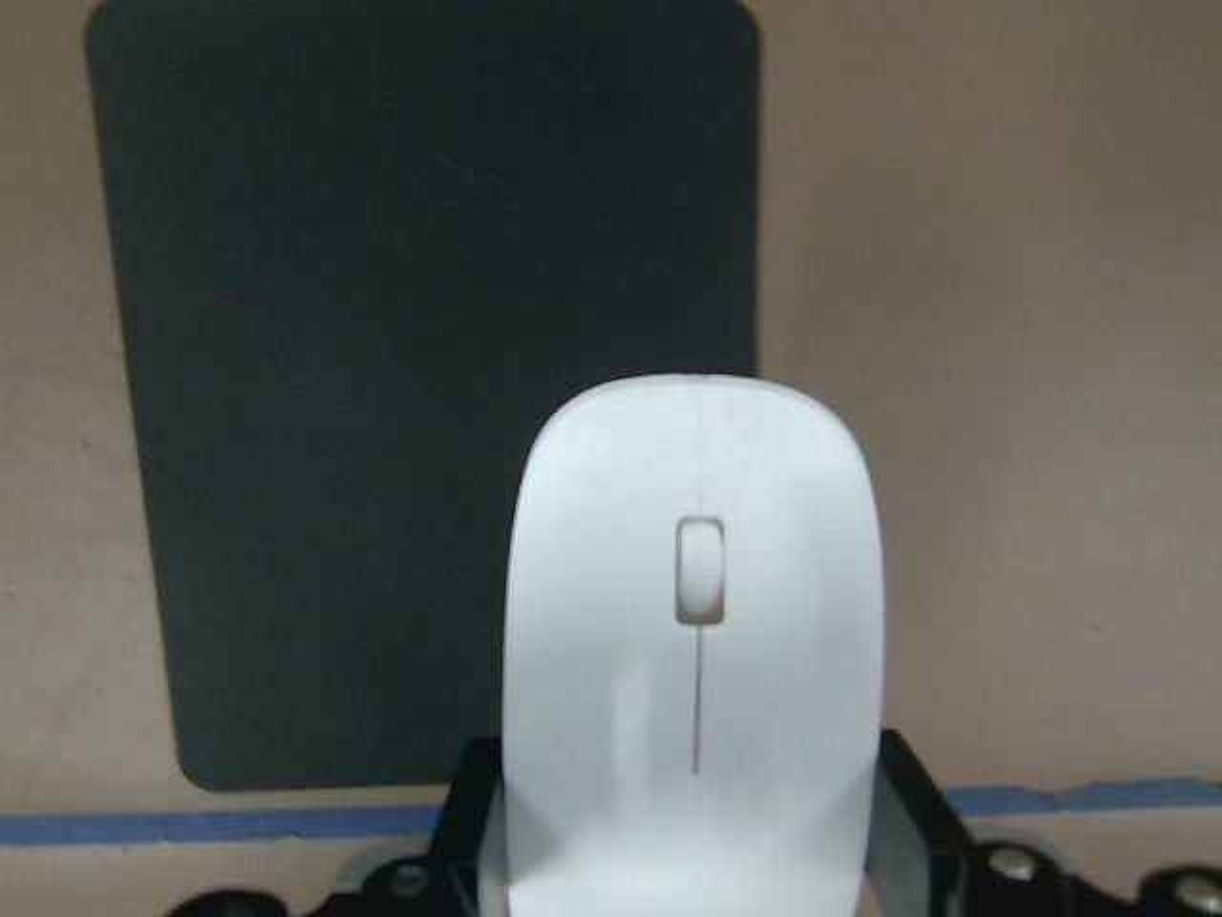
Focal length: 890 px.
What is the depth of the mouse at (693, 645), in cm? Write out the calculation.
True span ≈ 5.8 cm
Endpoints: (505, 645), (881, 645)
Span in pixels = 881 - 505 = 376 px
Depth = focal length × true span / span in pixels = 890 × 5.8 / 376 = 13.7 cm
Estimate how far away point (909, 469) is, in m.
0.241
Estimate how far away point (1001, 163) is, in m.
0.225
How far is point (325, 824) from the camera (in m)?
0.255
